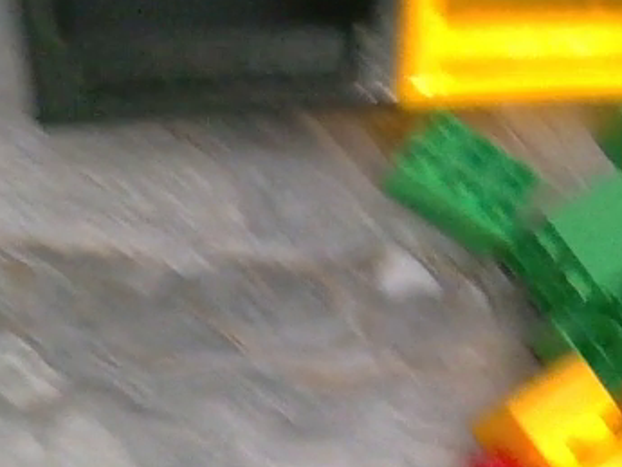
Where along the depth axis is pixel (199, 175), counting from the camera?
25.7 cm
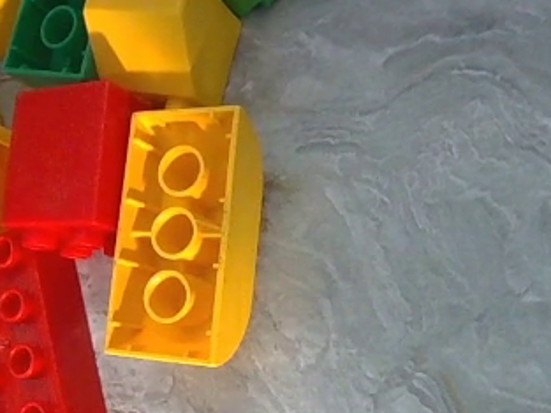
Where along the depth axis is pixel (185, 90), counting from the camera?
18.7 cm
